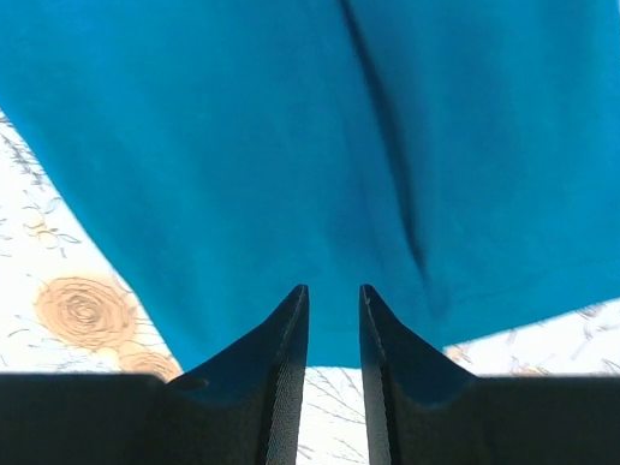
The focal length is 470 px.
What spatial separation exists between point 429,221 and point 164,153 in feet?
0.327

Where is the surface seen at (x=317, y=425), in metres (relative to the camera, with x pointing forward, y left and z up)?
(0.238, -0.004, -0.098)

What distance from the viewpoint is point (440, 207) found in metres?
0.173

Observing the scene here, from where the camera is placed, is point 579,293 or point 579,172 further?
point 579,293

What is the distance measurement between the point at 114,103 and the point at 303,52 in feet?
0.217

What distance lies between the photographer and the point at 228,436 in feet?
0.161

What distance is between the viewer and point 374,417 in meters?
0.092

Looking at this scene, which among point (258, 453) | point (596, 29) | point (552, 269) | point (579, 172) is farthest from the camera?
point (552, 269)

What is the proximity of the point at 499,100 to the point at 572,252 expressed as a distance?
0.236 ft

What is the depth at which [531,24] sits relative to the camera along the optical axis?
142mm

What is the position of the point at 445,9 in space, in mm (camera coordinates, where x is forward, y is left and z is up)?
(142, -41, 68)

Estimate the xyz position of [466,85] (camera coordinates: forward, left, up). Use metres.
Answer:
(0.152, -0.052, 0.048)

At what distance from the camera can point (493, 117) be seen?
15.7cm

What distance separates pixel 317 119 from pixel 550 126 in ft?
0.263

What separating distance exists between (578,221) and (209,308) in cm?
15.2

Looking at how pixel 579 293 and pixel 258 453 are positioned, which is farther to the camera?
pixel 579 293

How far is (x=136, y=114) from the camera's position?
0.537ft

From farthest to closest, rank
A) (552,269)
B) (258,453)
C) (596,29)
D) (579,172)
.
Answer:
(552,269) → (579,172) → (596,29) → (258,453)

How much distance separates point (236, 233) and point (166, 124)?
47mm

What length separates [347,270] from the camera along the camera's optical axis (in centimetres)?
18.9

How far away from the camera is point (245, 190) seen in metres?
0.174

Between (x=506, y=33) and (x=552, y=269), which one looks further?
(x=552, y=269)

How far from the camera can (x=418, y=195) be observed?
0.171 m
